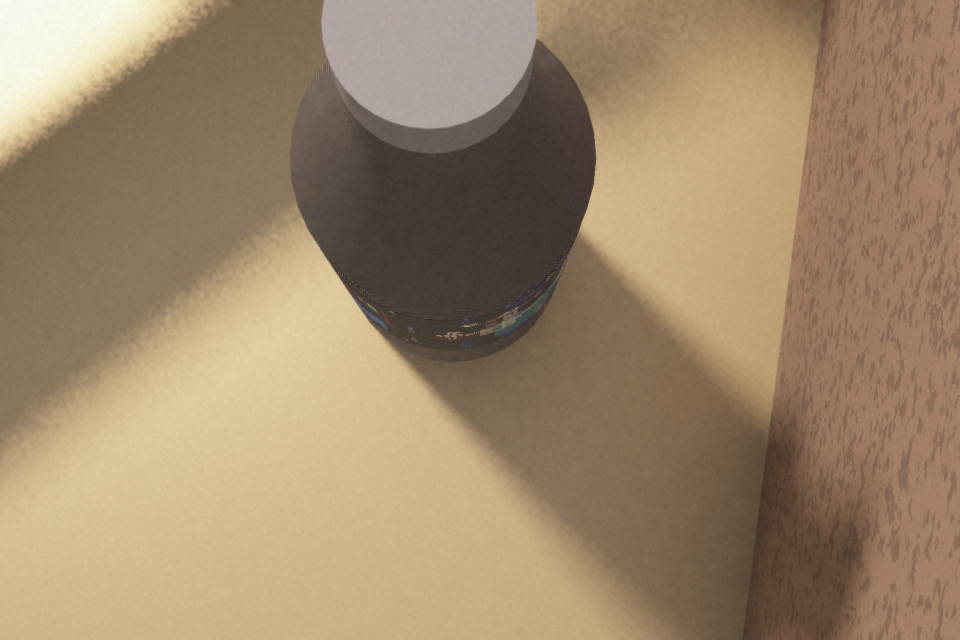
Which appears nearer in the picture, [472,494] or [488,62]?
[488,62]

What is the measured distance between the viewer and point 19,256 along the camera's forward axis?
456 mm

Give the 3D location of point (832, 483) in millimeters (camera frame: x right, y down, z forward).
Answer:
(78, 36, 362)

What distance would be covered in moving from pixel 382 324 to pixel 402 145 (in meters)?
0.158

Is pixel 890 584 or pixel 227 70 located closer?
pixel 890 584

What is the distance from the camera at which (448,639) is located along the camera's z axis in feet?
1.463

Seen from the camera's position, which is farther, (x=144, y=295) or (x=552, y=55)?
(x=144, y=295)

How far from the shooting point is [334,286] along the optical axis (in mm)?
456

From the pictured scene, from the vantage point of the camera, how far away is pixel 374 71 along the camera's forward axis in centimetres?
22.6

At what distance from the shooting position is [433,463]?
0.451m

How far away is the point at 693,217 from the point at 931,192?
0.486 feet

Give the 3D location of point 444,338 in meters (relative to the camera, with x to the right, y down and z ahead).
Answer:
(-0.008, 0.004, 0.380)

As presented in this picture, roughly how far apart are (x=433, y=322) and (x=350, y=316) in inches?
4.49

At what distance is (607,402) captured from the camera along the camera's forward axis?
1.485 feet

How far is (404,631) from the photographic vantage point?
0.446 m

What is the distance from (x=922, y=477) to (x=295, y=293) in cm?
21.4

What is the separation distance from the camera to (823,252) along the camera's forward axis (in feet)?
1.349

